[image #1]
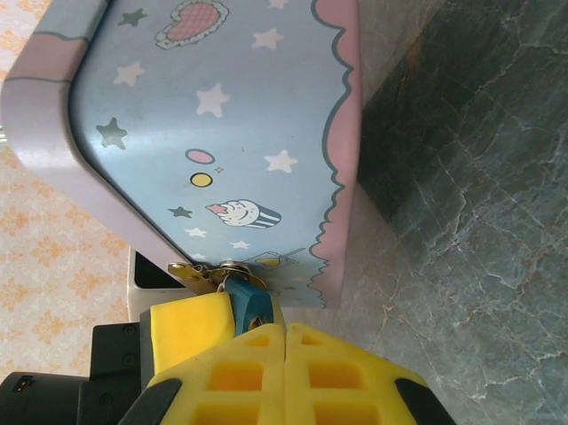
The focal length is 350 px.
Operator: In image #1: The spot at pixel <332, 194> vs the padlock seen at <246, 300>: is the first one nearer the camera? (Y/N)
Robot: Y
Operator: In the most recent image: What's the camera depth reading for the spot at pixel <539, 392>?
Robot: 12.2cm
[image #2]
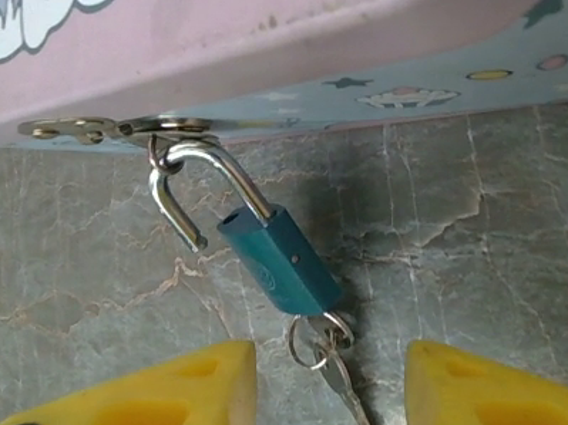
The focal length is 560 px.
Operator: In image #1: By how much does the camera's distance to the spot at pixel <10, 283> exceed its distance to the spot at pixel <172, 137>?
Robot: 56.2cm
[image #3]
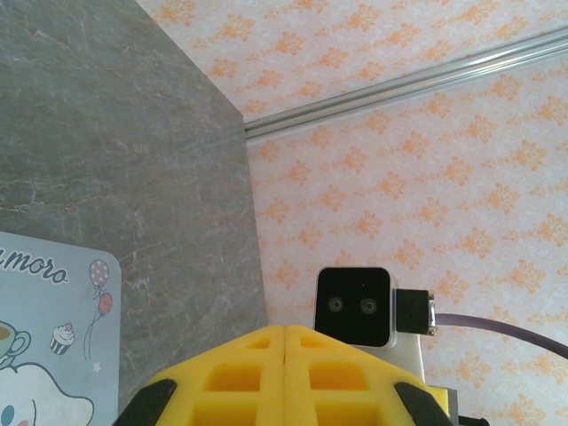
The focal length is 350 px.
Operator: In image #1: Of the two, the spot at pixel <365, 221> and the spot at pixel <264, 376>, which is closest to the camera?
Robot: the spot at pixel <264, 376>
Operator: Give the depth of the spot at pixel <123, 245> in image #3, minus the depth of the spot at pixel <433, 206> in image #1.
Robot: 18.5cm
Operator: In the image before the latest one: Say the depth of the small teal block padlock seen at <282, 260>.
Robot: 11.9cm
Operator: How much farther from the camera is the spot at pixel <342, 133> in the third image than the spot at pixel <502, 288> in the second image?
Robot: 64.8cm
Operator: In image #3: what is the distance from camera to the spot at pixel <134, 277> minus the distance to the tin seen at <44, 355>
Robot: 17.8cm
